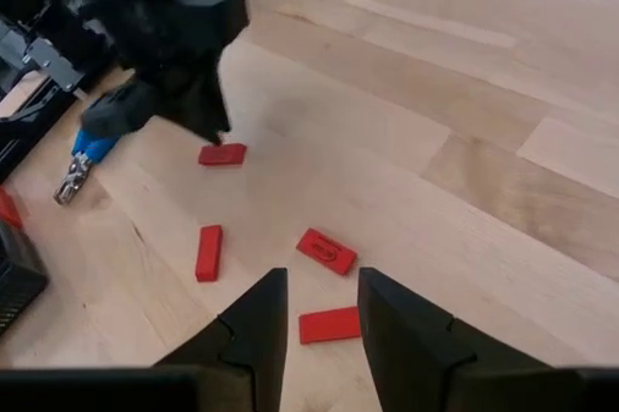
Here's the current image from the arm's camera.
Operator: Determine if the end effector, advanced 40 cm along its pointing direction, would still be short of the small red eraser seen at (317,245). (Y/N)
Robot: N.
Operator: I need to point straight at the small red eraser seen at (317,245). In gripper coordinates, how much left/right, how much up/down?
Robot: 1.1 cm to the right, then 7.2 cm down.
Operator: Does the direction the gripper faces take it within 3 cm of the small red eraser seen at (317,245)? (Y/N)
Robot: N.
